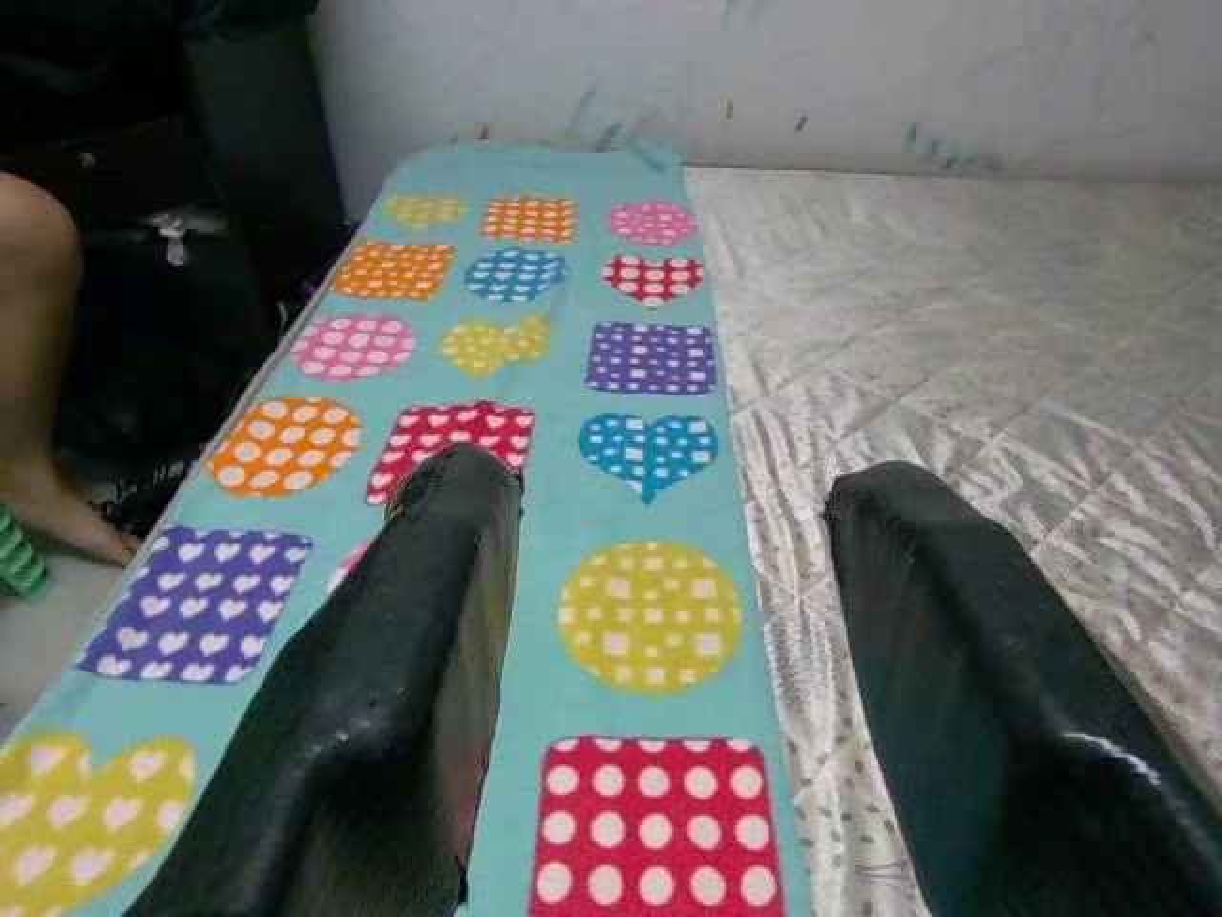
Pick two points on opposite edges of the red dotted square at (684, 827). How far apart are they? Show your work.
True size: about 13.0 cm
Edge pixels: (539, 827), (772, 827)
Size in pixels = 772 - 539 = 233 px
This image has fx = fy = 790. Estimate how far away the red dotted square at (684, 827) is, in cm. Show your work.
Distance from the camera = focal length * true size / size in pixels = 790 * 13.0 / 233 = 44.1 cm
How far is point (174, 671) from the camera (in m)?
0.509
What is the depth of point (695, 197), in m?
1.152
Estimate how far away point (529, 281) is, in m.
0.926
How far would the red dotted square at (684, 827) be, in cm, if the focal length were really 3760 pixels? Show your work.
Distance from the camera = focal length * true size / size in pixels = 3760 * 13.0 / 233 = 209.8 cm
